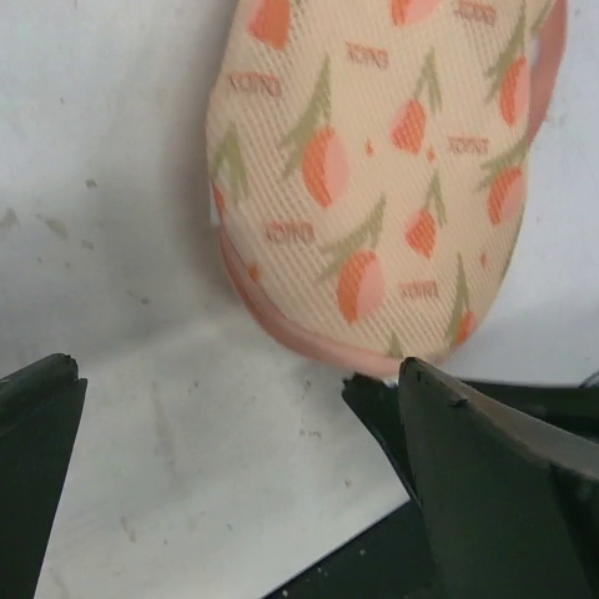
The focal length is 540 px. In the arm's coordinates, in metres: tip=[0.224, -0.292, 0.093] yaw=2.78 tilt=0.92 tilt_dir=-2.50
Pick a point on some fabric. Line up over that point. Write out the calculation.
Fabric: pixel (370, 111)
Spot straight below the gripper: (127, 322)
Offset right in the image ≈ 0.077 m
Offset up in the image ≈ 0.081 m
Image right, in the arm's axes = (cos(yaw), sin(yaw)) = (cos(2.78), sin(2.78)) = (-0.935, 0.354)
Image up, in the arm's axes = (-sin(yaw), cos(yaw)) = (-0.354, -0.935)
Move = offset right × image right + offset up × image up = 0.077 × (-0.935, 0.354) + 0.081 × (-0.354, -0.935) = (-0.101, -0.048) m
New position = tip + move = (0.224, -0.292) + (-0.101, -0.048) = (0.123, -0.340) m
Length of the move = √((-0.101)² + (-0.048)²) = 0.112 m
Lined up before moving (within 0.02 m)? 0.112 ≥ 0.02, so no
